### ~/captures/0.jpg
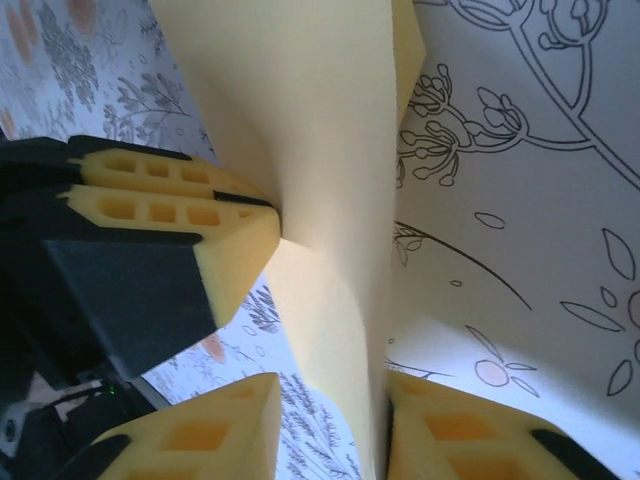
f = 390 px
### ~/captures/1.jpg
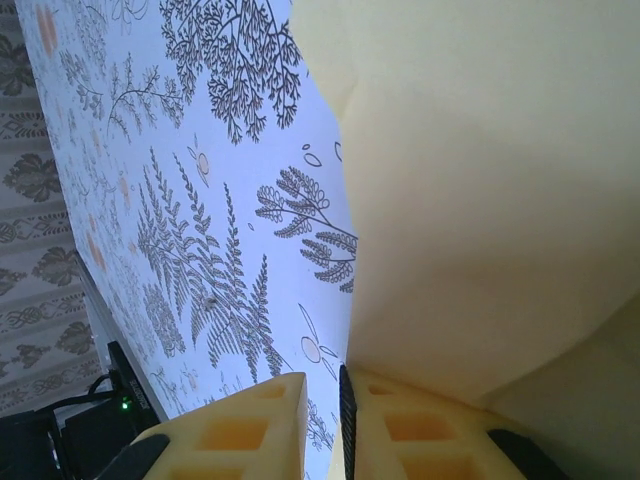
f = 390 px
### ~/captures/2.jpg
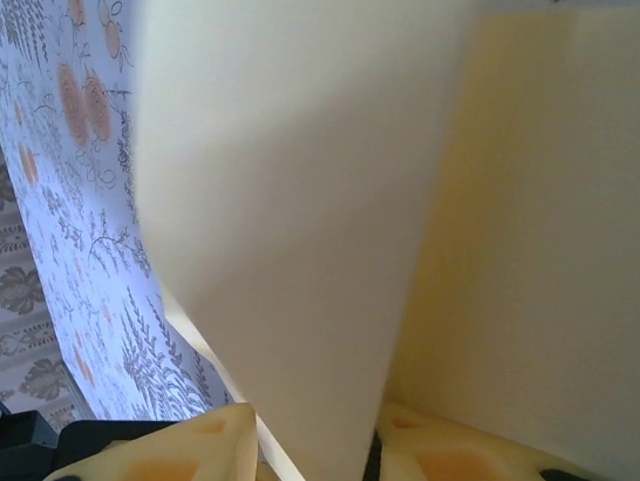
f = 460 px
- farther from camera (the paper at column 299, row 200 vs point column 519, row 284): the paper at column 299, row 200
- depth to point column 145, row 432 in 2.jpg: 12.9 cm
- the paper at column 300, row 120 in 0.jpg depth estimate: 11.3 cm
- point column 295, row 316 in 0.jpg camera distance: 15.3 cm
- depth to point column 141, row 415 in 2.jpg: 29.0 cm
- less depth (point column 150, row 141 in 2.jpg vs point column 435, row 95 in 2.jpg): point column 435, row 95 in 2.jpg
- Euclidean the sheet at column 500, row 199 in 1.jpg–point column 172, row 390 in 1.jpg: 27.9 cm
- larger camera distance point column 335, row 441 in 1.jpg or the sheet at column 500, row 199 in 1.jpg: point column 335, row 441 in 1.jpg
